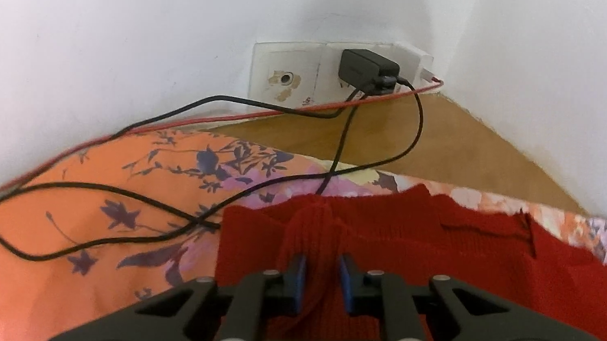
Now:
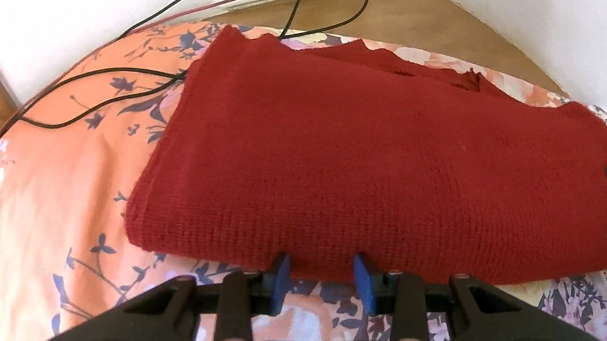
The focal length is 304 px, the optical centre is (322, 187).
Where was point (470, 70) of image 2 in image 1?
[520, 211]
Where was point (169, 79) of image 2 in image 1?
[186, 221]
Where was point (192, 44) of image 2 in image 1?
[215, 169]
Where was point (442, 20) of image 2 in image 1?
[472, 142]
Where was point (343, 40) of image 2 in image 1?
[398, 181]
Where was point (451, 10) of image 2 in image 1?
[475, 127]
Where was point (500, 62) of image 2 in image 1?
[533, 192]
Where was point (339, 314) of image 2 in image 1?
out of view
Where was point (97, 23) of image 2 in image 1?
[88, 110]
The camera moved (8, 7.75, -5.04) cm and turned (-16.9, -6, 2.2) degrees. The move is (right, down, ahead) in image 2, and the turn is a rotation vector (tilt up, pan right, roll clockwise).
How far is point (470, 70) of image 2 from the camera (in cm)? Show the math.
In image 1: (520, 211)
Lens distortion: too large to triangulate
Depth by eye: about 31.8 cm
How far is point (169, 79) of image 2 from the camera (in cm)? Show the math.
In image 1: (186, 221)
Lens distortion: too large to triangulate
Depth by eye: about 27.4 cm
